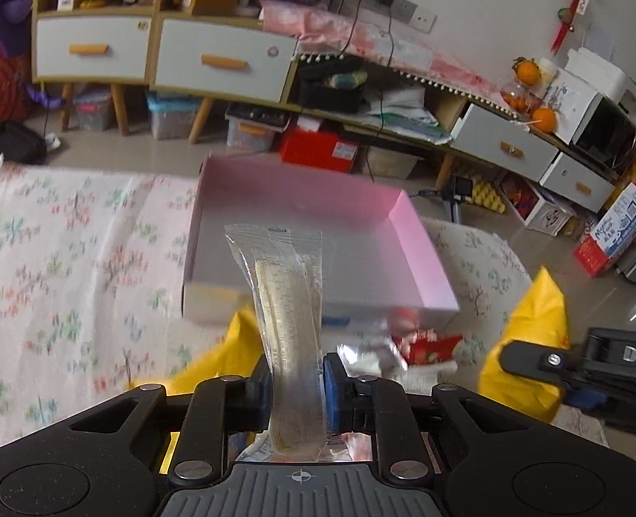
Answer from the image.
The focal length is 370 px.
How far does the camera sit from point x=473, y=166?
roughly 135.7 centimeters
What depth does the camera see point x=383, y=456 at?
roughly 6.4 centimeters
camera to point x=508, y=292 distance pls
roughly 46.2 centimeters
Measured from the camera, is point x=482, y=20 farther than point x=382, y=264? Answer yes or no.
yes
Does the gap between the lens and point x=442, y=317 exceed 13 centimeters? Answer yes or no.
yes
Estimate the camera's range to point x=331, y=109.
roughly 100.7 centimeters
